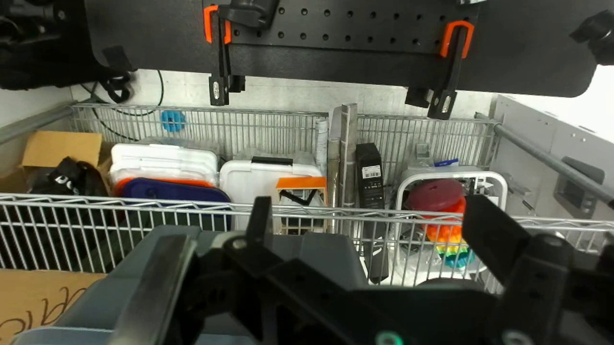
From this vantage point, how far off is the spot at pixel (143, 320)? Approx. 3.2 in
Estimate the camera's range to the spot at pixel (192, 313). Approx. 4.3 in
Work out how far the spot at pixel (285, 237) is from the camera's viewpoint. Approx. 21.8 in
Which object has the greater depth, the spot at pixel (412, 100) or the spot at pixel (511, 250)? The spot at pixel (412, 100)
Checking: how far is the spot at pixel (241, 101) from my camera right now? Approx. 45.7 in
